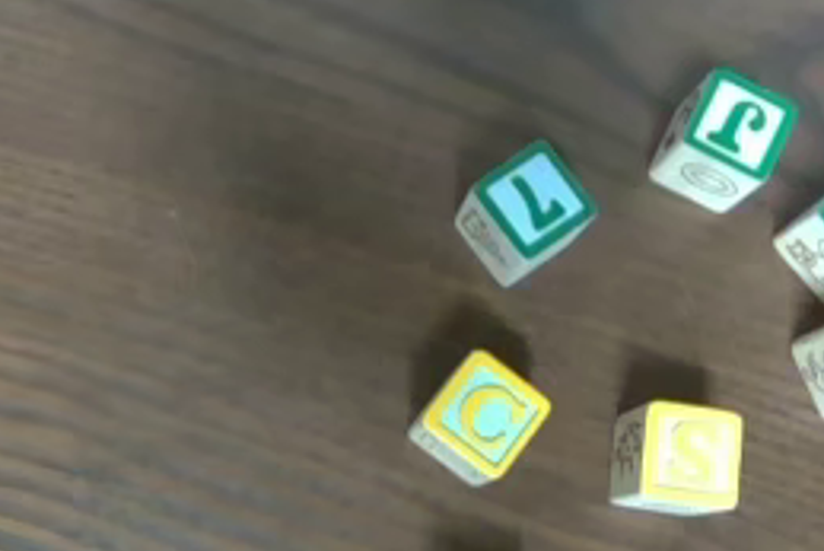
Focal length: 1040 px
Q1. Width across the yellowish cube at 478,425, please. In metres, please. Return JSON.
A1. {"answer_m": 0.031}

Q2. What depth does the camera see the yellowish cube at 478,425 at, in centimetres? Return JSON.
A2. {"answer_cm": 31.4}

